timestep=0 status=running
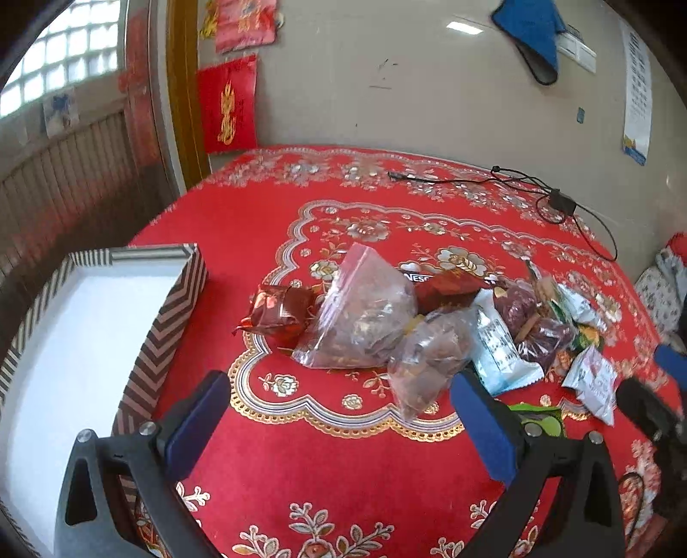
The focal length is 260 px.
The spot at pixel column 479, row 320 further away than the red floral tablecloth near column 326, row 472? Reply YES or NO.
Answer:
YES
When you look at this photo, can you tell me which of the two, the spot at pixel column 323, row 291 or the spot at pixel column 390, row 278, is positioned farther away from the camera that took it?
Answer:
The spot at pixel column 323, row 291
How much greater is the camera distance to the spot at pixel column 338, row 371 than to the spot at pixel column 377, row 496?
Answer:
55 millimetres
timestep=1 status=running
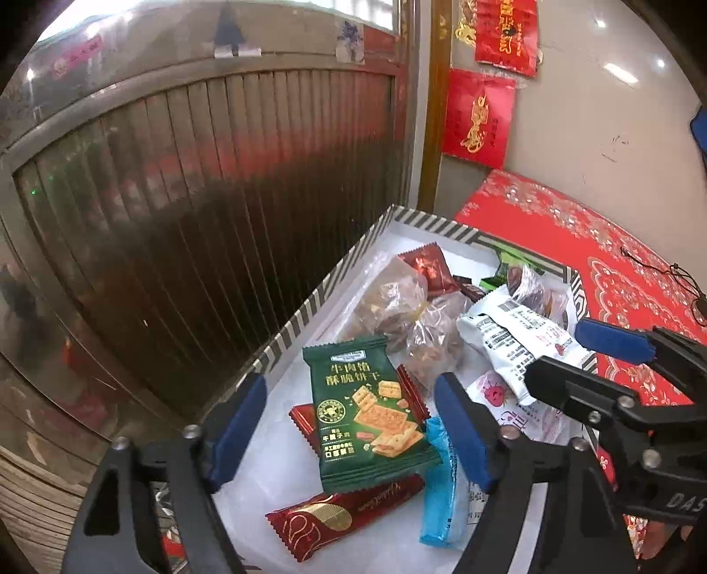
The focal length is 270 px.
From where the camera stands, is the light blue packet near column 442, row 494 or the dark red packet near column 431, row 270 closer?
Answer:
The light blue packet
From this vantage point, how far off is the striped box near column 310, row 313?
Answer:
190 millimetres
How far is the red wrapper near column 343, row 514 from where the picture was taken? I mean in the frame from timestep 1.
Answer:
110 millimetres
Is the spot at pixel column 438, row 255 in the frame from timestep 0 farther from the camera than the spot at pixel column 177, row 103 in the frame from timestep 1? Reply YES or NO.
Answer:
YES
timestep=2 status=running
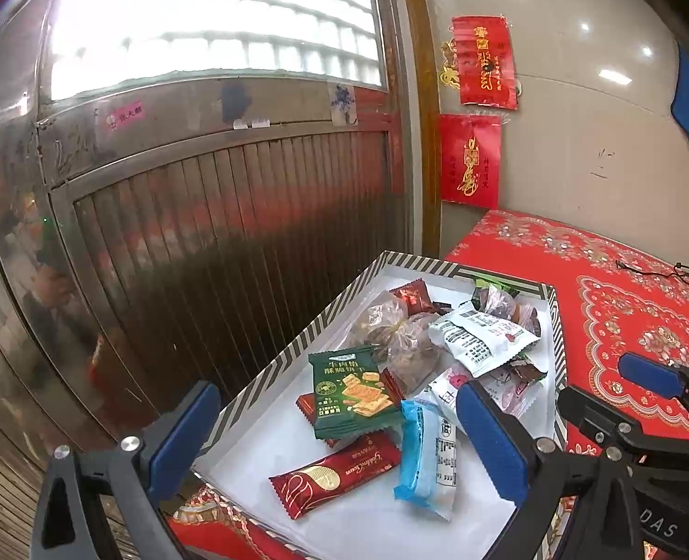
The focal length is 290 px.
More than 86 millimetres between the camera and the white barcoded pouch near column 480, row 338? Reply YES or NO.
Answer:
YES
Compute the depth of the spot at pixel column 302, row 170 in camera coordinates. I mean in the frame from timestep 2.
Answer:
414 millimetres
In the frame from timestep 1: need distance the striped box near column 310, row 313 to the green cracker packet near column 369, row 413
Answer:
88 millimetres
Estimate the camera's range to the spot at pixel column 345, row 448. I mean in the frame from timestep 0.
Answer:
132 millimetres
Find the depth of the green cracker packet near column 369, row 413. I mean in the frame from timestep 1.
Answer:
124 millimetres
